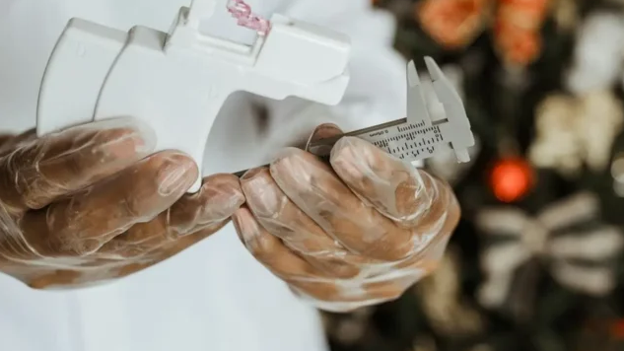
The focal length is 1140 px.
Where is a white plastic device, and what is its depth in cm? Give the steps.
Location: (184, 73)
Opposite edges: (42, 85), (348, 58)
Span in the image = √((348 - 42)² + (85 - 58)²) = 307 px
Real span ≈ 16.5 cm
Depth = focal length · real span / span in the image = 1140 · 16.5 / 307 = 61.3 cm
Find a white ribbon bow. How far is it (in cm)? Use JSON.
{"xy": [549, 246], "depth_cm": 128.1}
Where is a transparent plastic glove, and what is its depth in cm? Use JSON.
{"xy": [87, 203], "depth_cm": 61.1}
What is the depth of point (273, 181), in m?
0.624
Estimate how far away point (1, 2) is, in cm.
79.7
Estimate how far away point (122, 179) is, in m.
0.600
